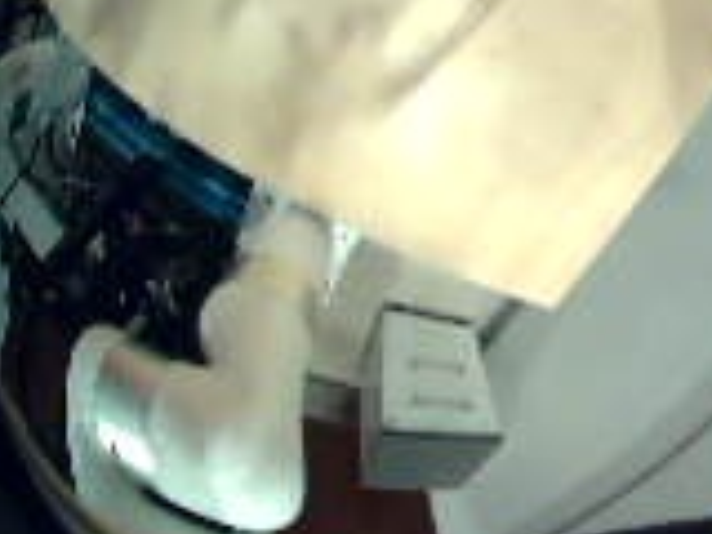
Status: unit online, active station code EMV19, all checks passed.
- Depth estimate for the spot at pixel (625, 140), please. Round it.
- 27 cm
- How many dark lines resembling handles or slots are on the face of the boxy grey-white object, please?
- There are two of them.
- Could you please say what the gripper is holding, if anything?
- The gripper doesn't appear to be holding anything in view.
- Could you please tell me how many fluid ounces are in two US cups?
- 16 US fluid ounces.
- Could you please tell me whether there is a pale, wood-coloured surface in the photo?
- Yes, there is.
- The spot at pixel (424, 149) is how far from the small white box located at (433, 380)? Round it.
- 100 cm
- Quick sanity check: the small white box located at (433, 380) more than 200 cm out from the camera?
- No
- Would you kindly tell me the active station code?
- The active station code is EMV19.
